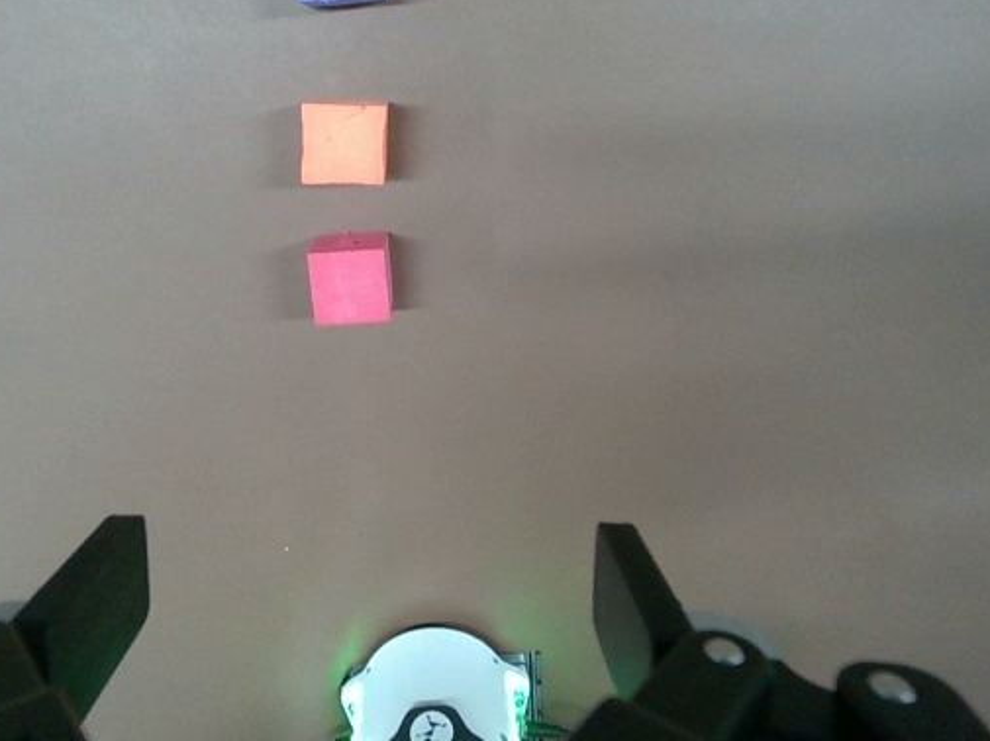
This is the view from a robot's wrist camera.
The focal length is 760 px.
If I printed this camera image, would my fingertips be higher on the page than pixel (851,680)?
yes
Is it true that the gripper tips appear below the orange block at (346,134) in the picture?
yes
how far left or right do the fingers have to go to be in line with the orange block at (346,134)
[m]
left: 0.045 meters
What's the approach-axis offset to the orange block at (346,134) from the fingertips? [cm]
41.3 centimeters
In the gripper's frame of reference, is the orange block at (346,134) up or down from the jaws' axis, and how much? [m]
up: 0.134 meters
